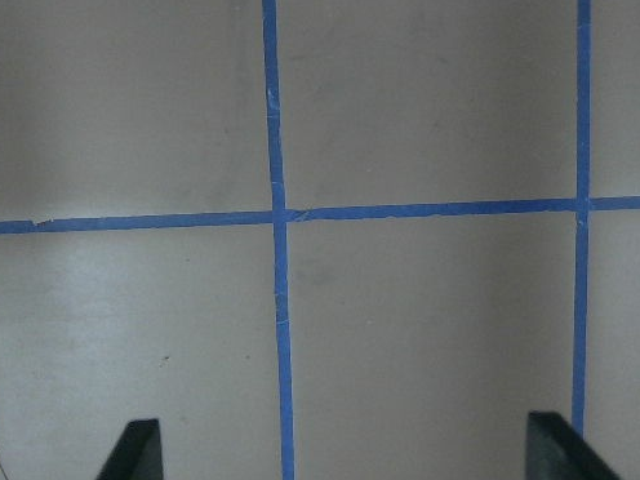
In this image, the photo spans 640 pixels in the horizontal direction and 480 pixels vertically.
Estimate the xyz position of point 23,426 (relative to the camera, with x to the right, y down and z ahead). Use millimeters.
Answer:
(-239, 150, 481)

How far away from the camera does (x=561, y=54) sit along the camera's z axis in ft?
1.493

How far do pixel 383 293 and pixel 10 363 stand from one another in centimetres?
30.2

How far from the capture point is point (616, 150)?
469 mm

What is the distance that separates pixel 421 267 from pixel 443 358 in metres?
0.077

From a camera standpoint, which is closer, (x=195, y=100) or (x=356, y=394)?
(x=195, y=100)

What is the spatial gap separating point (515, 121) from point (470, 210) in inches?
3.02

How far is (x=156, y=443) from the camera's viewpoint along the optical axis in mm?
141

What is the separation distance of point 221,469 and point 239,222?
0.204 metres

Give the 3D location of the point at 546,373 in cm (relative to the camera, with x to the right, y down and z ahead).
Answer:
(18.4, 10.8, 49.6)

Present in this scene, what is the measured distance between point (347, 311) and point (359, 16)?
0.750 ft

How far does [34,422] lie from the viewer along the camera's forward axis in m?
0.481

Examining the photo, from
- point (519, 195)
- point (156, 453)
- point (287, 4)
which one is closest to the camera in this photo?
point (156, 453)

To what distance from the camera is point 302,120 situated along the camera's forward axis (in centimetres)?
45.3

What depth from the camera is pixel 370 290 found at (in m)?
0.478

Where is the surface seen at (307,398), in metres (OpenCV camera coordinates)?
(-0.010, 0.128, 0.489)

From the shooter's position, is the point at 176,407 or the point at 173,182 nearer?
the point at 173,182

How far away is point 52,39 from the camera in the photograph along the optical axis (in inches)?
17.06

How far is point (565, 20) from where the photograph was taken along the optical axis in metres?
0.451

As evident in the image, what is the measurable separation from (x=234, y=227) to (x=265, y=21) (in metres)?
0.159

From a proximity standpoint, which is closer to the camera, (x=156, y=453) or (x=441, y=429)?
(x=156, y=453)

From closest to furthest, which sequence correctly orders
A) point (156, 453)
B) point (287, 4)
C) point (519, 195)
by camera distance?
point (156, 453) → point (287, 4) → point (519, 195)

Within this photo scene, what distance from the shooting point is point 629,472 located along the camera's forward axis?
514 mm
